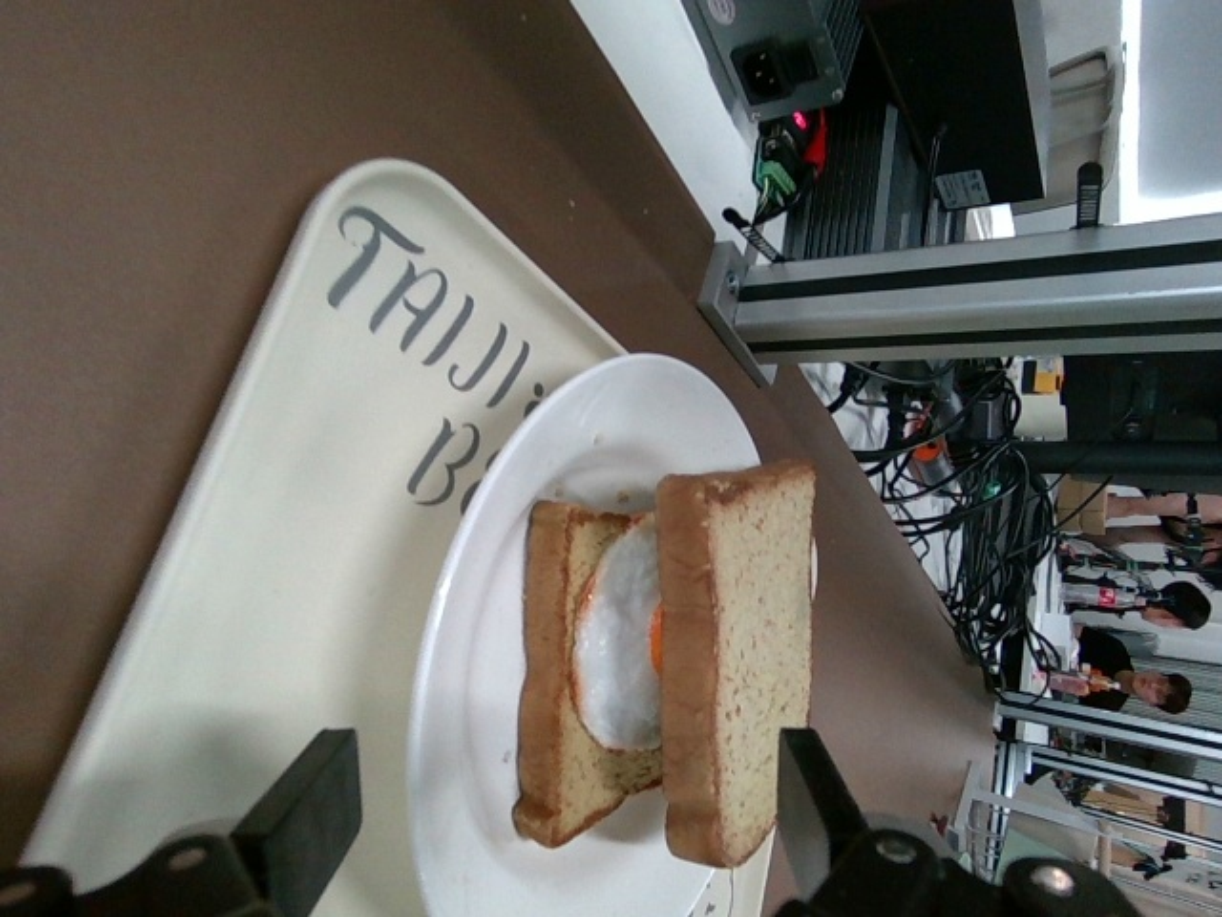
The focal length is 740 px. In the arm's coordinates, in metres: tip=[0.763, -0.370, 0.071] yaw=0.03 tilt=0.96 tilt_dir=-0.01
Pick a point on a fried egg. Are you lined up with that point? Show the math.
Fried egg: at (617, 640)
Where the gripper would land if lowered vertically: (367, 677)
Gap right in the picture ≈ 0.083 m
Gap up in the picture ≈ -0.009 m (measured parallel to the ground, though from here the point appears above the landing spot)
Picture right, in the arm's axes = (cos(yaw), sin(yaw)) = (cos(0.03), sin(0.03)) = (1.000, 0.030)
Picture up, in the arm's axes = (-sin(yaw), cos(yaw)) = (-0.030, 1.000)
Move = gap right × picture right + gap up × picture up = 0.083 × (1.000, 0.030) + (-0.009) × (-0.030, 1.000) = (0.083, -0.007) m
Goal = tip + move = (0.763, -0.370) + (0.083, -0.007) = (0.846, -0.377) m
Length of the move = √(0.083² + (-0.007)²) = 0.083 m
Lined up (within 0.02 m)? 0.083 ≥ 0.02, so no
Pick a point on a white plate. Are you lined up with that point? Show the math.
White plate: at (638, 419)
Where the gripper would land if lowered vertically: (367, 677)
Gap right in the picture ≈ 0.116 m
Gap up in the picture ≈ 0.066 m
Picture right, in the arm's axes = (cos(yaw), sin(yaw)) = (cos(0.03), sin(0.03)) = (1.000, 0.030)
Picture up, in the arm's axes = (-sin(yaw), cos(yaw)) = (-0.030, 1.000)
Move = gap right × picture right + gap up × picture up = 0.116 × (1.000, 0.030) + 0.066 × (-0.030, 1.000) = (0.114, 0.069) m
Goal = tip + move = (0.763, -0.370) + (0.114, 0.069) = (0.877, -0.301) m
Length of the move = √(0.114² + 0.069²) = 0.133 m
Lined up (within 0.02 m)? 0.133 ≥ 0.02, so no
